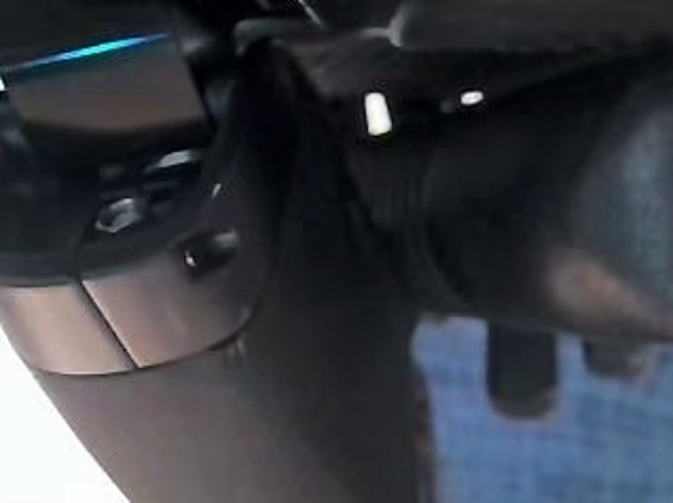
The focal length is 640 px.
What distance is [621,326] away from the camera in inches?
2.57

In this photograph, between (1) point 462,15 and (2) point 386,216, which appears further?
(2) point 386,216

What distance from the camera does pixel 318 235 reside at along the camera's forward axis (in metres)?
0.068

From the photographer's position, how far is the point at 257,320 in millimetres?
62

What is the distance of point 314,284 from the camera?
6.6 cm

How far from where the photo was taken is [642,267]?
6.2 cm

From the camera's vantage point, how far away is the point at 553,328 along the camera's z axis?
71 mm

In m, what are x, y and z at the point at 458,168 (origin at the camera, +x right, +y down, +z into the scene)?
(0.015, -0.010, 0.077)

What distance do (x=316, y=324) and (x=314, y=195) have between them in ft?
0.045

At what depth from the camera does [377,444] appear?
0.246ft

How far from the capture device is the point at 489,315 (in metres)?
0.077

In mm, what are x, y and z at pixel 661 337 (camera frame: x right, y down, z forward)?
(36, 9, 65)

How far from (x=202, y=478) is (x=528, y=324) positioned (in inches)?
1.62

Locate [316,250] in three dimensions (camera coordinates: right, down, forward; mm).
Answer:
(-2, 0, 67)

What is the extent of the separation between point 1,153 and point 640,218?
6.3 centimetres

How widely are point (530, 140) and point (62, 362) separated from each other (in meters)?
0.053

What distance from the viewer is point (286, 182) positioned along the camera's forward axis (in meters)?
0.065

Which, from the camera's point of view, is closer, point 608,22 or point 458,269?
point 608,22

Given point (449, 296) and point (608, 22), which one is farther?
point (449, 296)

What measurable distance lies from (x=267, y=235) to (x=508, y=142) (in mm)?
31
